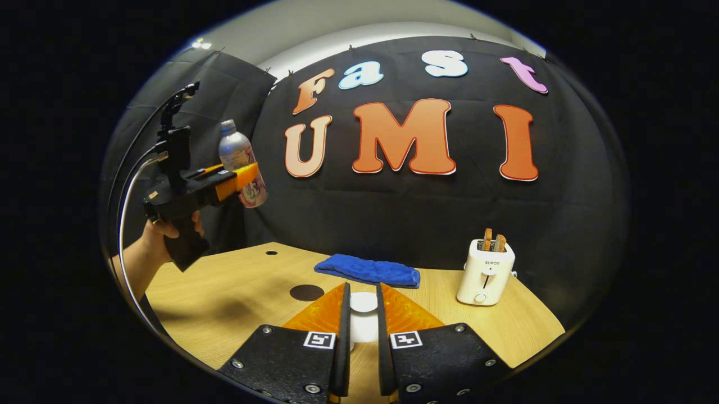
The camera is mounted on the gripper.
Comparing pixel (239, 297) with pixel (420, 160), the object at greater depth is pixel (420, 160).
Comparing pixel (242, 262) with pixel (303, 301), the object at greater depth is pixel (242, 262).
Comparing pixel (359, 117) with pixel (245, 111), the object at greater depth is pixel (245, 111).
The estimated distance from pixel (303, 301) to pixel (374, 280) is 223 mm.
The distance between the lens and pixel (374, 280) is 499 mm.
